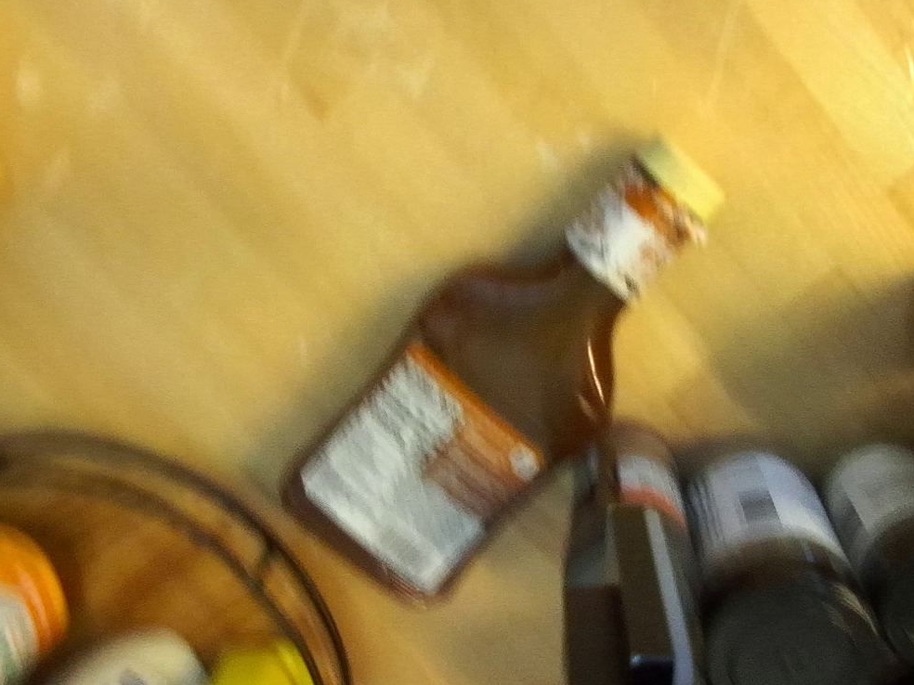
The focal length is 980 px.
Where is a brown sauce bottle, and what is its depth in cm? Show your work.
Pixel: (484, 405)
Opposite edges: (355, 562), (684, 156)
Size in pixels = √((684 − 355)² + (562 − 156)²) = 523 px
Real size ≈ 19.0 cm
Distance from the camera = focal length × real size ÷ size in pixels = 980 × 19.0 ÷ 523 = 35.6 cm
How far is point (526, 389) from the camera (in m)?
0.350
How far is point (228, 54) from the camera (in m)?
0.364
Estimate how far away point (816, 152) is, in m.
0.360
